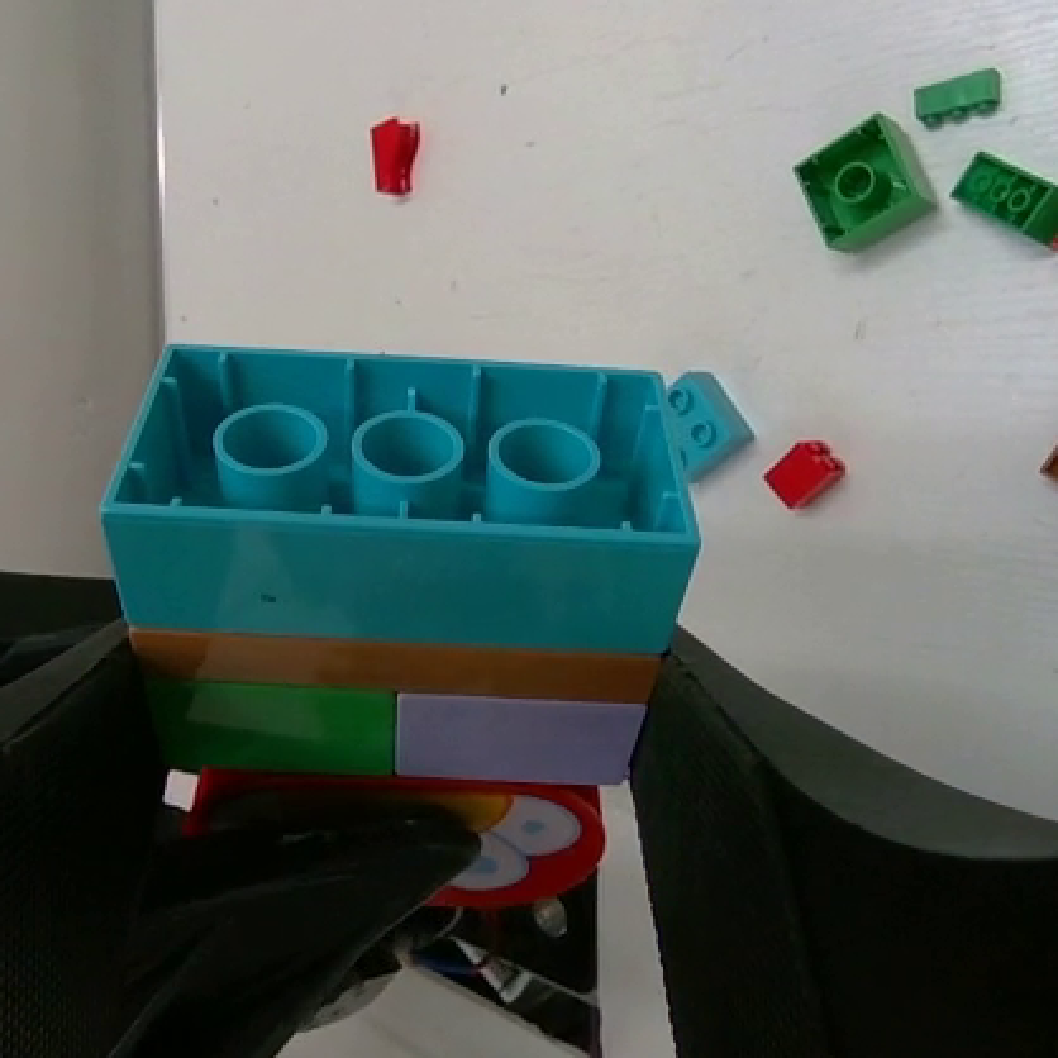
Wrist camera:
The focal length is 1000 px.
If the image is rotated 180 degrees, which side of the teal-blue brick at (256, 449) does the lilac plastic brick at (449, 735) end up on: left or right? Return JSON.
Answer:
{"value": "left"}
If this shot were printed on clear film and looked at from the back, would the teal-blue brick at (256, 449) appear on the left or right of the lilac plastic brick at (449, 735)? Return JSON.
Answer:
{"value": "right"}
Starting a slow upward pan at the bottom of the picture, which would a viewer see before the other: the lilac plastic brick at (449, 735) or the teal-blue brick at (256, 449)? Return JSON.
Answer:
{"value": "the lilac plastic brick"}
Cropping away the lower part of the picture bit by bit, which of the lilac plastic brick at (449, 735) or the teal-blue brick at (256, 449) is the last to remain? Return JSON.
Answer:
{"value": "the teal-blue brick"}
